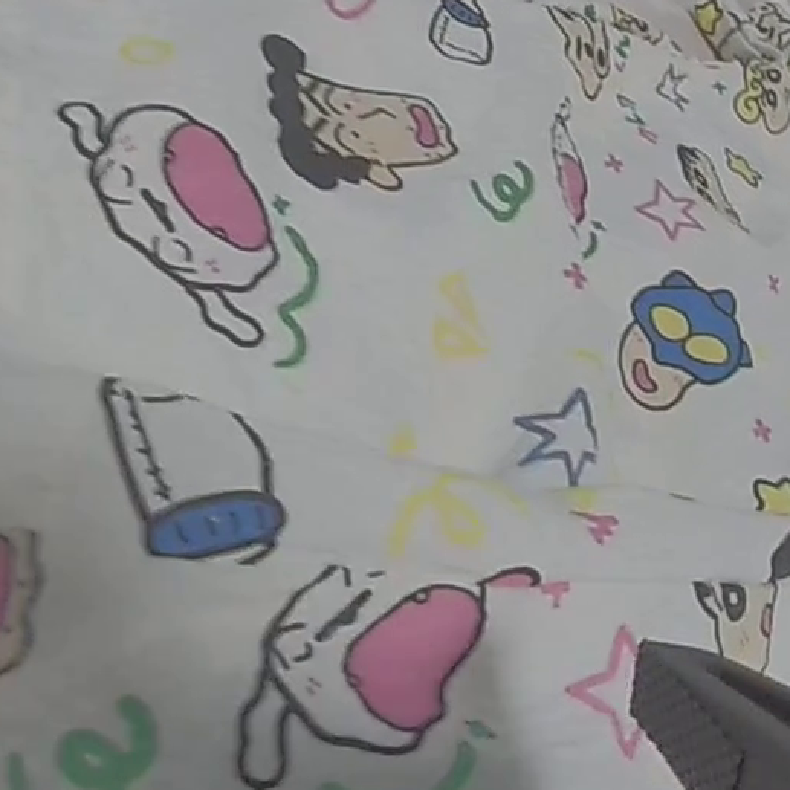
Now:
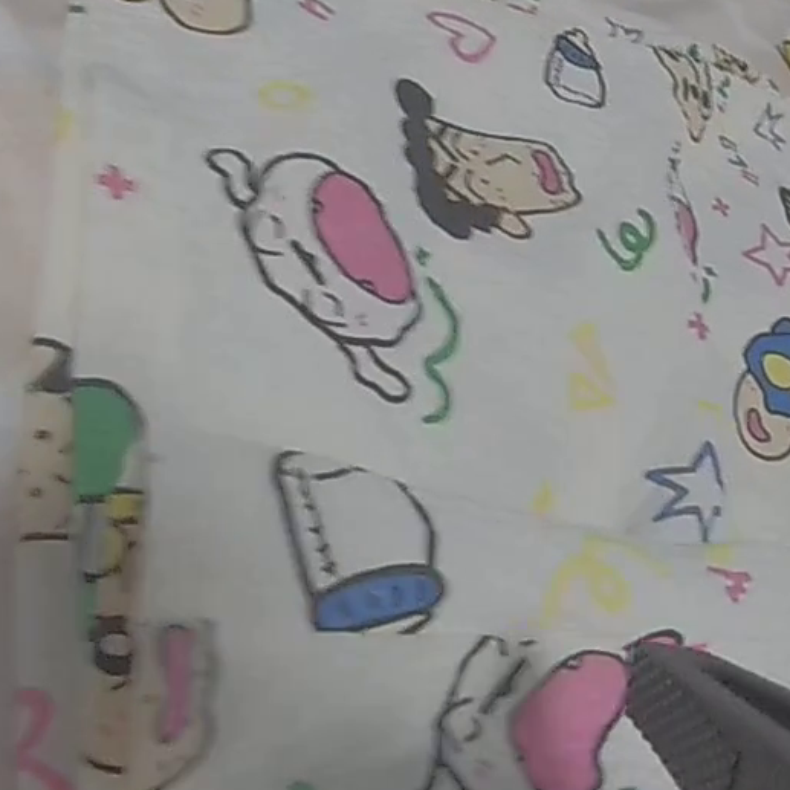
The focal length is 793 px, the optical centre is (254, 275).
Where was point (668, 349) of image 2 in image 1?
[543, 298]
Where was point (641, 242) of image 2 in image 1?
[517, 193]
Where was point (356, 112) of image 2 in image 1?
[220, 66]
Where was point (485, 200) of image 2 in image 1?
[354, 153]
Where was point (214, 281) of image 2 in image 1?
[59, 229]
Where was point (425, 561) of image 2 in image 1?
[261, 487]
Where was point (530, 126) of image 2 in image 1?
[408, 81]
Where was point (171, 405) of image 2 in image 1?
[9, 345]
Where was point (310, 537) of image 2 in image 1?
[140, 459]
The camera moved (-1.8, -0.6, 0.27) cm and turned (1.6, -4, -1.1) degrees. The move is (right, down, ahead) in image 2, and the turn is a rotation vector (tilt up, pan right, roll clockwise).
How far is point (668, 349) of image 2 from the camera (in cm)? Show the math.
Same point in image 1: (543, 298)
Lens distortion: too large to triangulate
Depth by eye ≈ 18.7 cm
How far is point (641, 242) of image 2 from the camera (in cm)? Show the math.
Same point in image 1: (517, 193)
Lens distortion: too large to triangulate
Depth by eye ≈ 20.6 cm
